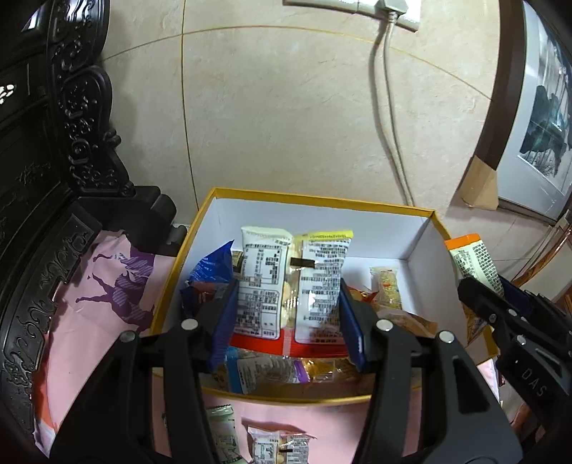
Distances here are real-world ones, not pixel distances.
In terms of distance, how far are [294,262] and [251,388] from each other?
11.1cm

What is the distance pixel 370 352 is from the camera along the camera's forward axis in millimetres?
64

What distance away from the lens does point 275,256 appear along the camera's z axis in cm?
11.4

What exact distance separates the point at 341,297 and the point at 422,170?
1.016 feet

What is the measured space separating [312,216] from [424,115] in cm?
22.6

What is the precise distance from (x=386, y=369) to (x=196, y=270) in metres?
0.193

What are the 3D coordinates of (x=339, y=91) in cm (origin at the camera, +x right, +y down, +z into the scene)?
(6.9, -17.3, 23.5)

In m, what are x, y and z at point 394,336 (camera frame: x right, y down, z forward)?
(0.040, 0.040, 0.066)

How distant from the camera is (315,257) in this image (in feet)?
0.378

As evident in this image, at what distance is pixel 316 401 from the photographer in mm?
108

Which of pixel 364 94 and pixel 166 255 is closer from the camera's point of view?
pixel 364 94

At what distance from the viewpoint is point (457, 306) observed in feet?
0.655

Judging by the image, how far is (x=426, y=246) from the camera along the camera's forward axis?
28.9cm

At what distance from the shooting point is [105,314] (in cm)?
22.7

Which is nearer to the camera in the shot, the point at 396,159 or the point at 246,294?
the point at 246,294

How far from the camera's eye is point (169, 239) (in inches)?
12.24

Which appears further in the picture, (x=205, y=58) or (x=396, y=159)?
(x=396, y=159)
